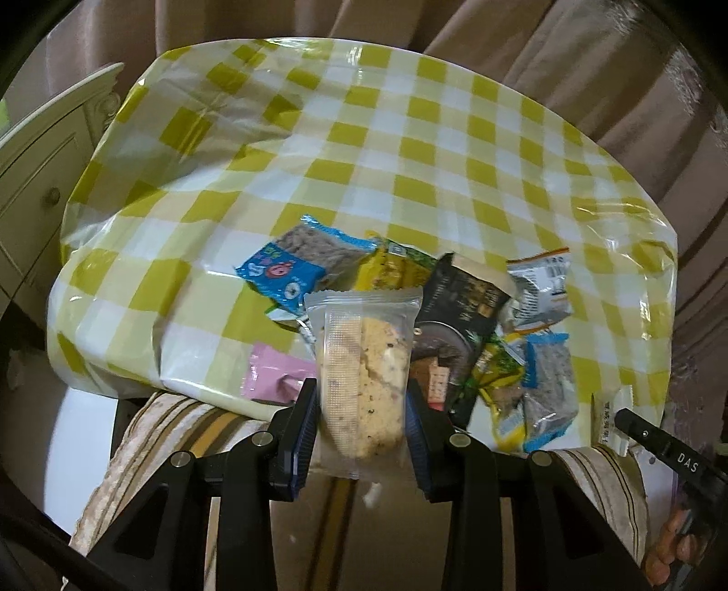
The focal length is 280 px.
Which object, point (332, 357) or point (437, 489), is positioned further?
point (332, 357)

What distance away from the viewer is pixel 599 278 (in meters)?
0.33

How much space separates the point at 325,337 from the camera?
0.359 ft

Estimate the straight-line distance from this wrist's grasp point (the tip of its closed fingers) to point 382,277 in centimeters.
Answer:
10.7

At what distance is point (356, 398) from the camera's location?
0.10 meters

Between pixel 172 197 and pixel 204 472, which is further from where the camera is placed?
pixel 172 197

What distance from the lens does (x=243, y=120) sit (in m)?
0.30

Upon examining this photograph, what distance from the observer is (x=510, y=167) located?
1.307ft

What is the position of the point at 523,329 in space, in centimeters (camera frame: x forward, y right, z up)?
(21.9, 14.5, -1.4)

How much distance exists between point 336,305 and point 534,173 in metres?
0.52

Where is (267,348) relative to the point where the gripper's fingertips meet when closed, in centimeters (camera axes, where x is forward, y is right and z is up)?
(5.4, -6.2, 1.1)

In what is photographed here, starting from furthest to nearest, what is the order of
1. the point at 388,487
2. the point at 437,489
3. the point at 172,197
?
the point at 172,197 > the point at 388,487 > the point at 437,489

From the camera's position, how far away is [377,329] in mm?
109

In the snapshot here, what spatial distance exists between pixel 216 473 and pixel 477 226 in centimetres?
35.1

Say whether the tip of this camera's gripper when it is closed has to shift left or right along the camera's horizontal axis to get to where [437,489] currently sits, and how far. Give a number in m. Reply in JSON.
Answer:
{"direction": "right", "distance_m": 0.021}

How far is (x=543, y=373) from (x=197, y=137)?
17.94 inches

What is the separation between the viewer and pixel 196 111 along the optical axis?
0.25m

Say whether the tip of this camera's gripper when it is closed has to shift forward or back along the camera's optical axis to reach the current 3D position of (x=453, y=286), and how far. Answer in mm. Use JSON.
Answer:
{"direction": "forward", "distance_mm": 54}

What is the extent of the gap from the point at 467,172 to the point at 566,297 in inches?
11.36

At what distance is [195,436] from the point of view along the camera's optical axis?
0.465 feet

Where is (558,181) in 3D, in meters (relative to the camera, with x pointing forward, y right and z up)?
(0.395, 0.385, 0.256)

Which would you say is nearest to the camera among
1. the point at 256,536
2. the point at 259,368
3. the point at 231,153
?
the point at 256,536

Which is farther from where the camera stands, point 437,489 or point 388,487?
point 388,487

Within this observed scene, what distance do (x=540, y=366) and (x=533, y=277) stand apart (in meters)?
0.07

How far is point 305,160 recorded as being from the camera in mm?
334

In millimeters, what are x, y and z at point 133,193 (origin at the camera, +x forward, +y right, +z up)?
(243, -283, 151)

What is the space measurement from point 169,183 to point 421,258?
1.052ft
